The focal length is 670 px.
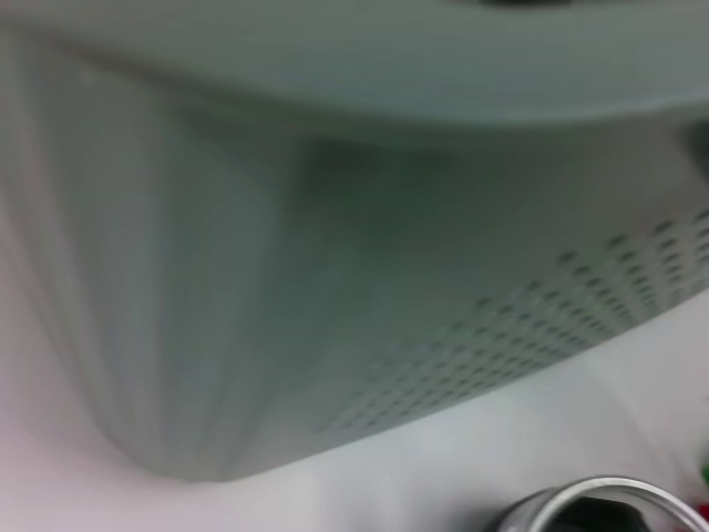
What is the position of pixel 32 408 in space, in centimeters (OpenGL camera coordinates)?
(-9.2, -4.1, -19.9)

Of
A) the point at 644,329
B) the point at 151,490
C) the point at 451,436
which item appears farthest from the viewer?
the point at 644,329

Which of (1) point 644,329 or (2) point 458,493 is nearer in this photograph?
(2) point 458,493

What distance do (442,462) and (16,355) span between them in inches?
5.44

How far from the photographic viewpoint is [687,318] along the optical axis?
28.4cm

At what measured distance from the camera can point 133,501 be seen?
0.195m

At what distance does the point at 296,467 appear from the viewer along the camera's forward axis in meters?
0.213

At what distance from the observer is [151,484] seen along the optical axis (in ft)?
0.652

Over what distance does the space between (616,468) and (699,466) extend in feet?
0.118

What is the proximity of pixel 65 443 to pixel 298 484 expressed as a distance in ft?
0.228

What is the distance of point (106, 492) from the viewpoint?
7.66 inches

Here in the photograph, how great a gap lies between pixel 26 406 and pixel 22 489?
0.078ft

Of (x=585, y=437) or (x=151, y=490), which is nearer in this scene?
(x=151, y=490)

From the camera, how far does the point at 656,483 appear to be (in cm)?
24.3

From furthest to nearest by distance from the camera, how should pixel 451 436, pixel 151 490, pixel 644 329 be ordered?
pixel 644 329 > pixel 451 436 > pixel 151 490

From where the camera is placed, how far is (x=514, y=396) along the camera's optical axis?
244mm

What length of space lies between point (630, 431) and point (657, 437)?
0.44 inches

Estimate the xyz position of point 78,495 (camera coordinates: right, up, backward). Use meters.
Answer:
(-0.076, -0.064, -0.192)

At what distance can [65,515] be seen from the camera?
0.618 feet

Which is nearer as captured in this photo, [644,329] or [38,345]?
[38,345]

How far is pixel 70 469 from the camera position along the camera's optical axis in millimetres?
195

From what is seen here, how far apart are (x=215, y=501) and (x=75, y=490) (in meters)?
0.039

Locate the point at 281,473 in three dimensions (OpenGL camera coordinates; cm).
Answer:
(-2.0, -6.3, -21.1)
